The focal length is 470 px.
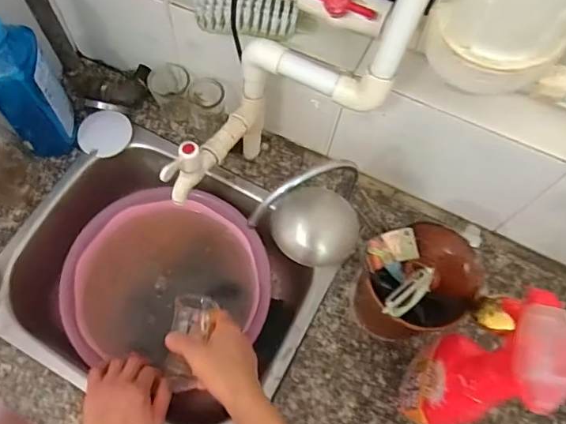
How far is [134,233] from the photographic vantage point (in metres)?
0.696

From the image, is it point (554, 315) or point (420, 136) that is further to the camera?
point (420, 136)

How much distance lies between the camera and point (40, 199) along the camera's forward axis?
0.663 metres

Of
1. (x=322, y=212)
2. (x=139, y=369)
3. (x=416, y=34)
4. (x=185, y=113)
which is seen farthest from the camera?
(x=185, y=113)

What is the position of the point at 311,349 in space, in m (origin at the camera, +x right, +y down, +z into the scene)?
(0.035, 0.177, 0.599)

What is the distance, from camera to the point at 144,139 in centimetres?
78.8

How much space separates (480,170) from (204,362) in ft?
1.366

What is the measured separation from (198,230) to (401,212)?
303 mm

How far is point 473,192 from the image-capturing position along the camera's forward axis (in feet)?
2.153

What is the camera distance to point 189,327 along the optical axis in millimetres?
566

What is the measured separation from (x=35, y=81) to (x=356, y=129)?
0.426 metres

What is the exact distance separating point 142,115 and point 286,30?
296 mm

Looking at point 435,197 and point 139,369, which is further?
point 435,197

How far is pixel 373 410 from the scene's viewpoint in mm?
571

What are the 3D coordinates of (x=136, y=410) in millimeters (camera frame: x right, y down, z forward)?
(-174, 235, 523)

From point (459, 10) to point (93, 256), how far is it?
1.832ft

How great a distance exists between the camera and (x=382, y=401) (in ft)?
1.892

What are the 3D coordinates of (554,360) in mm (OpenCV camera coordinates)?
(186, 104, 345)

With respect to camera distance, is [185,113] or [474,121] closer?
[474,121]

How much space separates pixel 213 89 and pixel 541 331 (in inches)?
20.01

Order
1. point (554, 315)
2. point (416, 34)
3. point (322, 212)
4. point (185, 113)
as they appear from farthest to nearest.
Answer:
point (185, 113) > point (416, 34) > point (322, 212) > point (554, 315)

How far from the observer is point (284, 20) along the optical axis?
1.843ft

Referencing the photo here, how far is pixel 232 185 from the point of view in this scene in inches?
27.92
